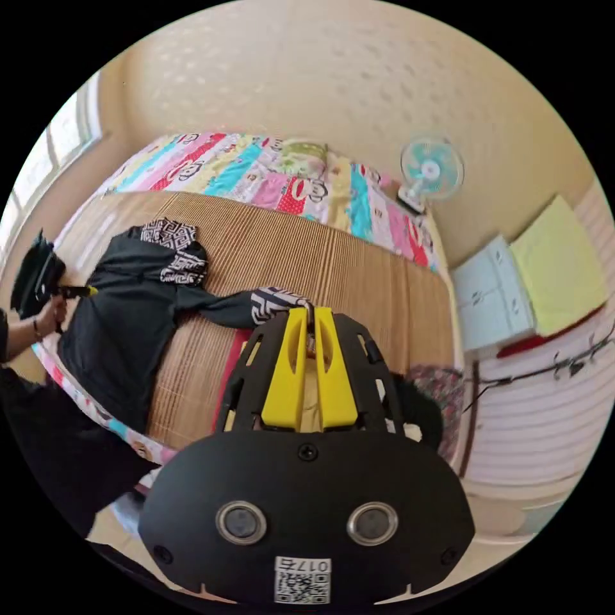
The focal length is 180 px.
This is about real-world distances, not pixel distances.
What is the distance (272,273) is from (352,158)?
115.6 cm

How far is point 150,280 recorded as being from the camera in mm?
420

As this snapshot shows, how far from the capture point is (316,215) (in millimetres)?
690

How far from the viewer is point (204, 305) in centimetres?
41.9

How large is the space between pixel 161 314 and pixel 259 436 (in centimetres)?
52.2

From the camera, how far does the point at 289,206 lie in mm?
679

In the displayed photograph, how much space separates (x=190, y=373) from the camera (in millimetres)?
382

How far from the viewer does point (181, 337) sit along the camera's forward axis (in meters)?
0.404

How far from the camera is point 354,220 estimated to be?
73.9 centimetres

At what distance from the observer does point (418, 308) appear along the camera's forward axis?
648 millimetres

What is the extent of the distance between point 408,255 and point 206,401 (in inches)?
37.41

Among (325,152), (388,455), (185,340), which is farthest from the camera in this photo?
(325,152)

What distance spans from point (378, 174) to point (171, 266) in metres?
1.367

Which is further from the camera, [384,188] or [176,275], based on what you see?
[384,188]

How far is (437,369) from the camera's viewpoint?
552 mm

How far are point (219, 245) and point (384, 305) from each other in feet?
2.005

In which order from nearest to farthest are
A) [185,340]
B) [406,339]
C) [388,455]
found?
1. [388,455]
2. [185,340]
3. [406,339]

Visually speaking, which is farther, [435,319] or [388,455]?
[435,319]

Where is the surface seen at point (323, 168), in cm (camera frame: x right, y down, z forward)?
(8.3, -80.5, 80.8)

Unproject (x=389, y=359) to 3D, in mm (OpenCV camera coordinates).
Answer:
(265, 146, 546)

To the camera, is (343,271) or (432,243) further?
(432,243)

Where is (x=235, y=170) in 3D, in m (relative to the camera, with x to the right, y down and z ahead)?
(-0.366, -0.719, 0.692)

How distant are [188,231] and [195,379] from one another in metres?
0.488
